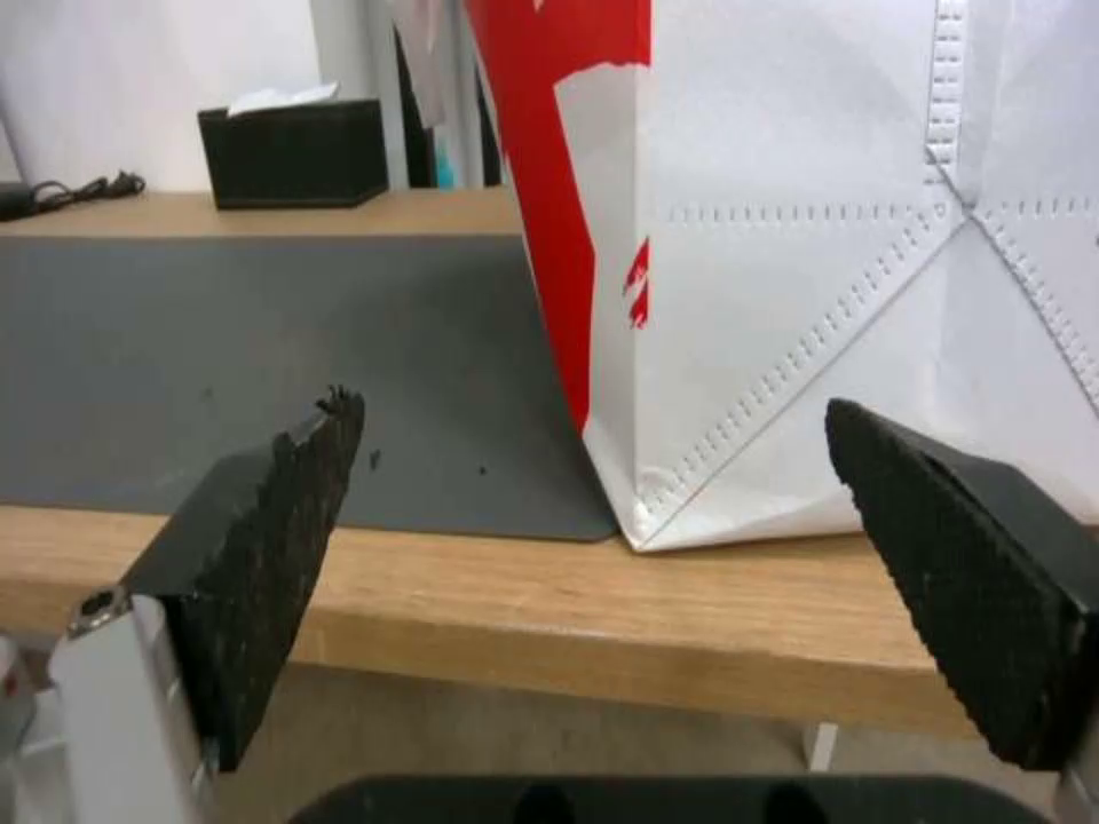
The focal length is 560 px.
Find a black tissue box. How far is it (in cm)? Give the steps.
Pixel: (303, 156)
Edges: (208, 162), (384, 151)
Span in pixels = √((384 - 208)² + (162 - 151)²) = 176 px
True span ≈ 22.6 cm
Distance from the camera = focal length × true span / span in pixels = 560 × 22.6 / 176 = 71.9 cm
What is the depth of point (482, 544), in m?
0.254
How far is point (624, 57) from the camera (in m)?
0.205
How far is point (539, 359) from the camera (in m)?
0.377
